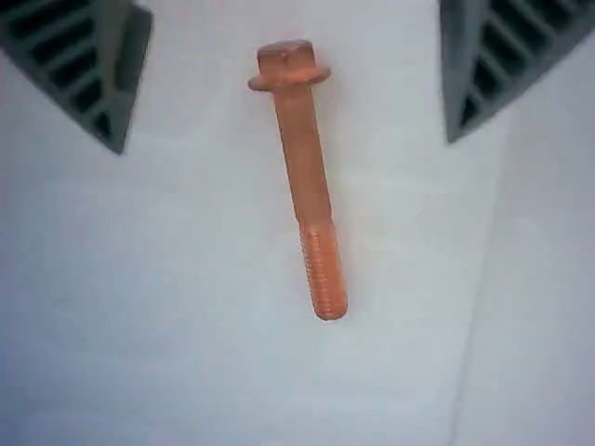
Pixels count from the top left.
- Camera distance of the spot at (501, 229) in cm? Digits only.
= 23.4
- How far away does the spot at (233, 206) sit from the point where this was shot in cm? Digits only.
= 22.8
- Compute the depth of the spot at (33, 272) in camera coordinates. In cm, please. Digits only.
= 21.7
- How far does the spot at (407, 127) lie from the point of view of this shot in cm? Digits only.
= 22.9
- How far back from the lens is the spot at (24, 214) in cm? Digits only.
= 22.1
- At what distance from the camera does the spot at (255, 268) appear in cm? Digits only.
= 22.6
- Tell me how far into the scene the spot at (124, 262) sits, measured from the camera. In cm, please. Digits only.
= 22.4
